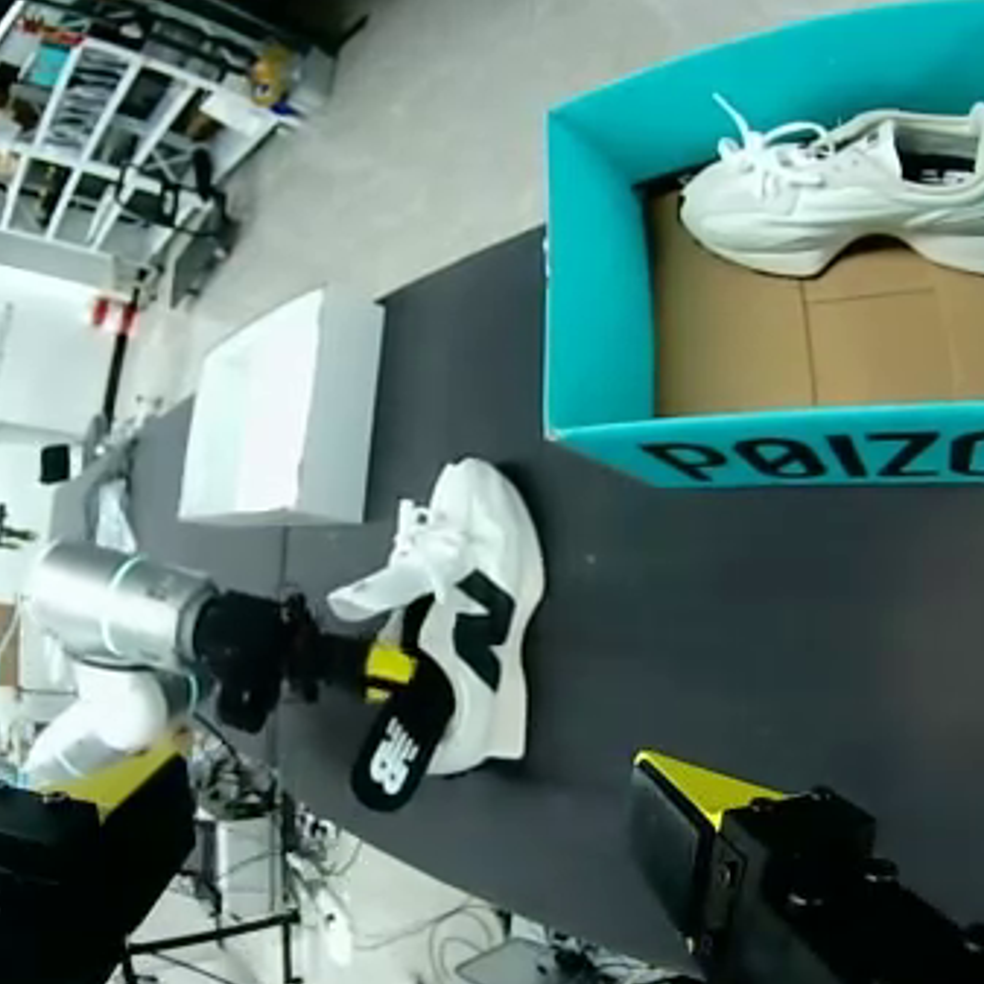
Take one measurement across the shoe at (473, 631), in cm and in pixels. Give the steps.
Physical size ≈ 21.7 cm
Opposite edges: (401, 512), (524, 714)
Size in pixels = sqrt((524 - 401)^2 + (714 - 512)^2) = 237 px
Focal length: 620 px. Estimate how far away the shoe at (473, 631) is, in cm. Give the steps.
Distance from the camera = focal length * physical size / size in pixels = 620 * 21.7 / 237 = 56.8 cm
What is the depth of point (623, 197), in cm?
45.6
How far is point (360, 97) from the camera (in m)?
2.477
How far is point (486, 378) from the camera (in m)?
0.634
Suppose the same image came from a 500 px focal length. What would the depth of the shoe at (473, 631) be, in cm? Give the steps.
Distance from the camera = focal length * physical size / size in pixels = 500 * 21.7 / 237 = 45.8 cm
